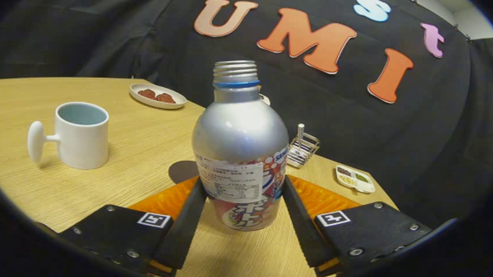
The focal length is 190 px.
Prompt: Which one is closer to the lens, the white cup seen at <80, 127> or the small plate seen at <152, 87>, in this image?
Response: white cup

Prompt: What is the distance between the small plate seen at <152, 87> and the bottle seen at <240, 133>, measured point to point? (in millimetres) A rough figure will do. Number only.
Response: 691

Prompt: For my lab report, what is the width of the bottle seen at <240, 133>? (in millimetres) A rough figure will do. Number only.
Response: 59

